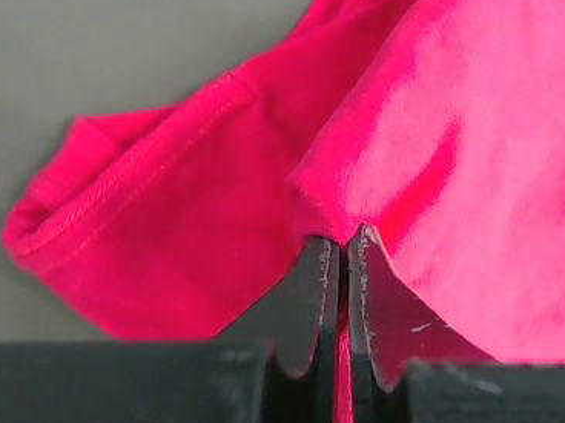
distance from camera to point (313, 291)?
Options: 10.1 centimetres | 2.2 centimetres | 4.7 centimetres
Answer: 10.1 centimetres
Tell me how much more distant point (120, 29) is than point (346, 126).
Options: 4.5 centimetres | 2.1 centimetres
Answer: 4.5 centimetres
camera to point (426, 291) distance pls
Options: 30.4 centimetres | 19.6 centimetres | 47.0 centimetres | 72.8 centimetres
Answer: 19.6 centimetres
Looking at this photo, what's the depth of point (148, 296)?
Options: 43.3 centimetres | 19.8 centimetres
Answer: 19.8 centimetres
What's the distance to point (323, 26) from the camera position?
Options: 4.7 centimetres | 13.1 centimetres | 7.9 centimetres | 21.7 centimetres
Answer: 21.7 centimetres
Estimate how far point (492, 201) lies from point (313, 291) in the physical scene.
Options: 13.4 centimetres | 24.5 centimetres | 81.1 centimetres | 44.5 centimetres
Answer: 13.4 centimetres
